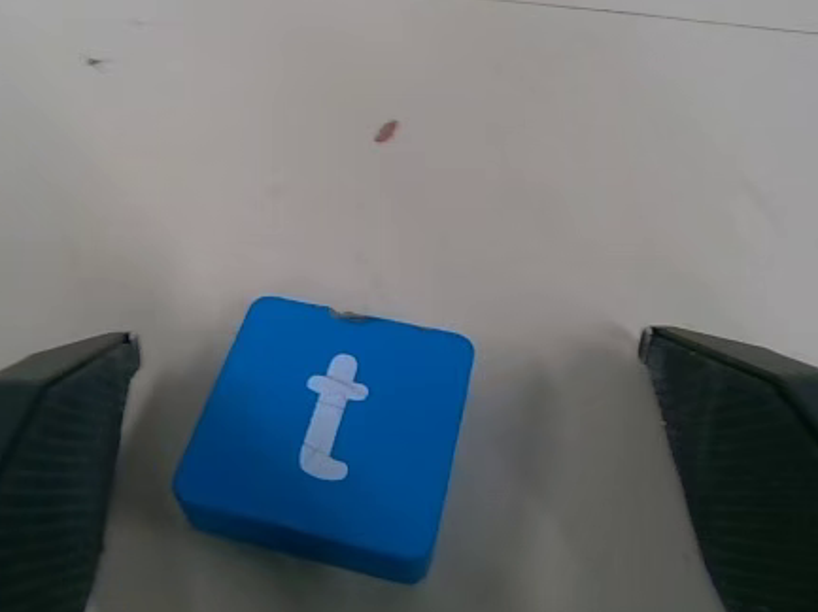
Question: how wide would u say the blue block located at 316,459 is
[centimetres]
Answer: 3.1 centimetres

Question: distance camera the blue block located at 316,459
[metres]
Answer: 0.088 metres

